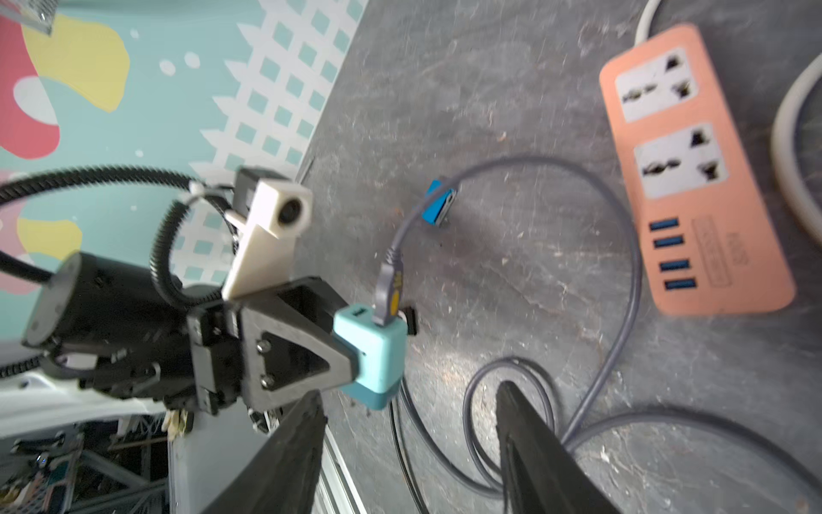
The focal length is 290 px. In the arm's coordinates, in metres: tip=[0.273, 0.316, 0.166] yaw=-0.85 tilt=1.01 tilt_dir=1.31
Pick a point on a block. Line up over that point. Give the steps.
Block: pixel (371, 352)
Going straight down, the gripper lands at: (552, 381)
Offset right in the picture ≈ -0.052 m
Offset up in the picture ≈ 0.018 m
Picture right, in the arm's axes = (cos(yaw), sin(yaw)) = (cos(-0.85), sin(-0.85)) = (0.660, -0.751)
Picture up, in the arm's axes = (-sin(yaw), cos(yaw)) = (0.751, 0.660)
Move = offset right × picture right + offset up × picture up = -0.052 × (0.660, -0.751) + 0.018 × (0.751, 0.660) = (-0.021, 0.051) m
New position = tip + move = (0.273, 0.316) + (-0.021, 0.051) = (0.252, 0.367) m
Length of the move = √((-0.021)² + 0.051²) = 0.055 m
Lined up before moving (within 0.02 m)? 0.055 ≥ 0.02, so no
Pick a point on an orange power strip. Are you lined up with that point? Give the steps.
Orange power strip: pixel (686, 178)
Going straight down, the gripper lands at: (552, 381)
Offset right in the picture ≈ 0.094 m
Offset up in the picture ≈ 0.105 m
Picture right, in the arm's axes = (cos(yaw), sin(yaw)) = (cos(-0.85), sin(-0.85)) = (0.660, -0.751)
Picture up, in the arm's axes = (-sin(yaw), cos(yaw)) = (0.751, 0.660)
Move = offset right × picture right + offset up × picture up = 0.094 × (0.660, -0.751) + 0.105 × (0.751, 0.660) = (0.141, -0.001) m
New position = tip + move = (0.273, 0.316) + (0.141, -0.001) = (0.414, 0.315) m
Length of the move = √(0.141² + (-0.001)²) = 0.141 m
Lined up (within 0.02 m)? 0.141 ≥ 0.02, so no
